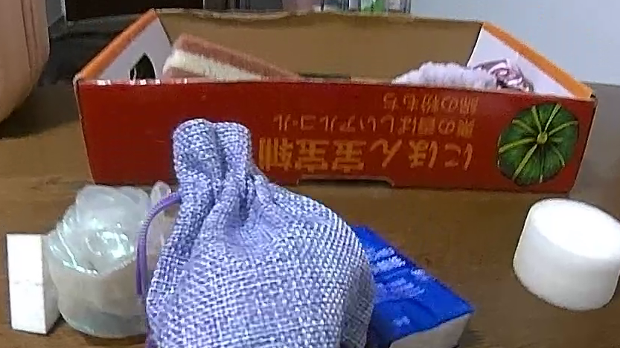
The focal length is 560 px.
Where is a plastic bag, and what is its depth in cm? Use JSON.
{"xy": [92, 244], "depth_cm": 21.0}
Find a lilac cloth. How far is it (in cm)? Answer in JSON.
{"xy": [262, 281], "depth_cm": 13.1}
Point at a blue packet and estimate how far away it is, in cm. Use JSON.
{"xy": [419, 318], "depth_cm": 20.2}
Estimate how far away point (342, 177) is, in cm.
34.2
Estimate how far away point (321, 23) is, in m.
0.504
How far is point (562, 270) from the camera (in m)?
0.238
